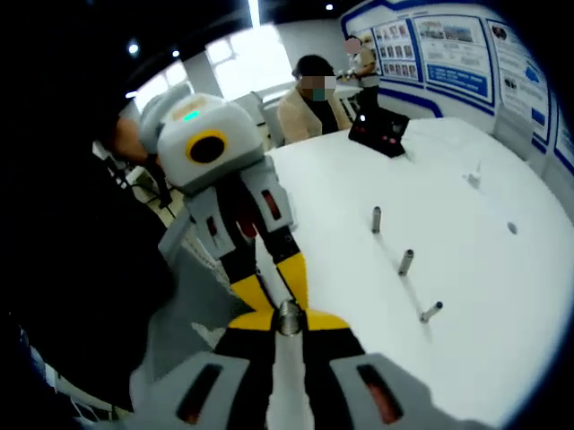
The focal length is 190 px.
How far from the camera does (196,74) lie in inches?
114.27

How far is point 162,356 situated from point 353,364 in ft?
0.825

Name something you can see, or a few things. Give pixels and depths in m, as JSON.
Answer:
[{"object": "spring", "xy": [287, 315], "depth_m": 0.109}]

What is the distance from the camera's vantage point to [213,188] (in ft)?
0.469

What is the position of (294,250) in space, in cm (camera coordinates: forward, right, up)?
(13.2, 0.3, -2.0)

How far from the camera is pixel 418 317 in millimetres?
198

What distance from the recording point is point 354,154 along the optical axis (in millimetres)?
546

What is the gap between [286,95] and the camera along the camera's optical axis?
85.5 cm

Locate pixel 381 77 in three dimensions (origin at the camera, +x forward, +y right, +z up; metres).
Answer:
(2.410, 1.690, 2.678)

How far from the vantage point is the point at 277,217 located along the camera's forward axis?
0.467 ft

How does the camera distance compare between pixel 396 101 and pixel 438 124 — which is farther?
pixel 396 101

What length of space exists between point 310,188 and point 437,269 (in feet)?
1.148

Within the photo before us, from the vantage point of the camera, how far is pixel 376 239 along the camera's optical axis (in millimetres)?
316

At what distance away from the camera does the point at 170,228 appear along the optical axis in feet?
0.873

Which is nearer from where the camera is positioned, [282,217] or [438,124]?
[282,217]

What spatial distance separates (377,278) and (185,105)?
317mm

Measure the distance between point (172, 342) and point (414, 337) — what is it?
13.08 inches

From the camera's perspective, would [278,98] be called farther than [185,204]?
Yes
